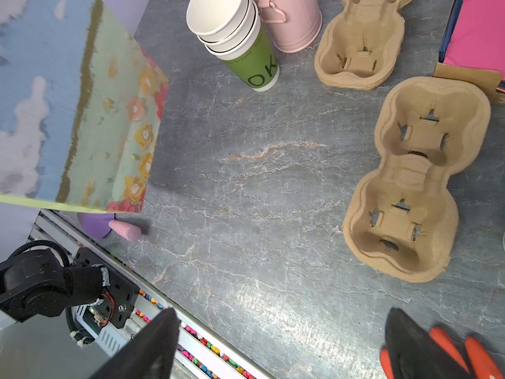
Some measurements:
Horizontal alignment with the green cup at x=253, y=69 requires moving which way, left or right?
Left!
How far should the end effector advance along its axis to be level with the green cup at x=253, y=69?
Looks like 0.345 metres.
